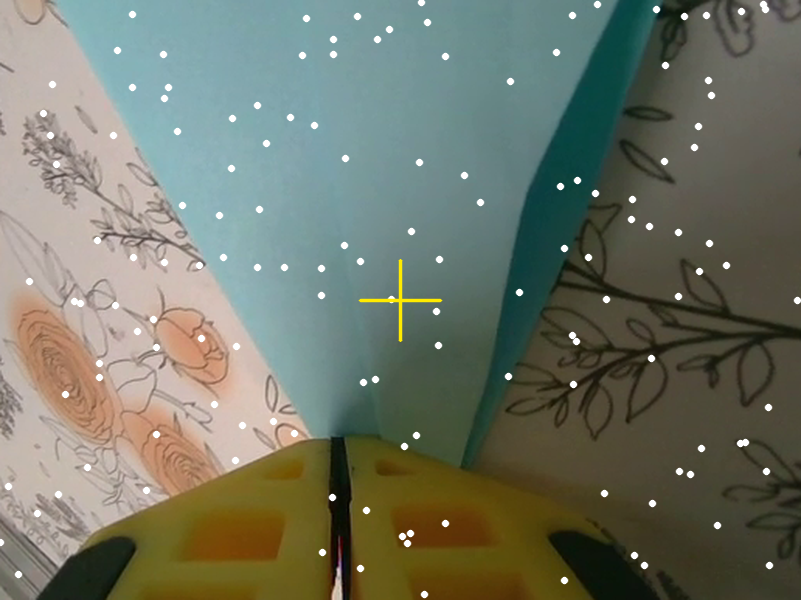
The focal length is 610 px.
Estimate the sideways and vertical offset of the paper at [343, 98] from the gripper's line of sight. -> right by 0.0cm / up by 5.7cm
